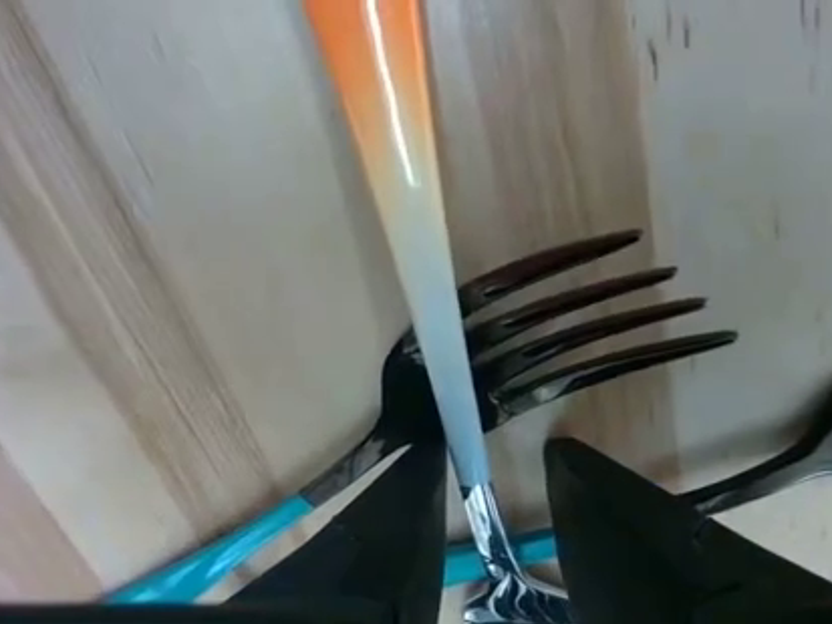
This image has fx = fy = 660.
Query: is the teal-handled fork near [409, 395] too far away for the fingertips if they can only reach 1.4 in?
Result: no
Query: if the gripper shifts left, is it moving away from the orange-handled fork near [395, 121]?
Result: no
Query: Which direction on screen, down or up, brings the orange-handled fork near [395, 121] to the teal-handled fork near [409, 395]?
Result: down
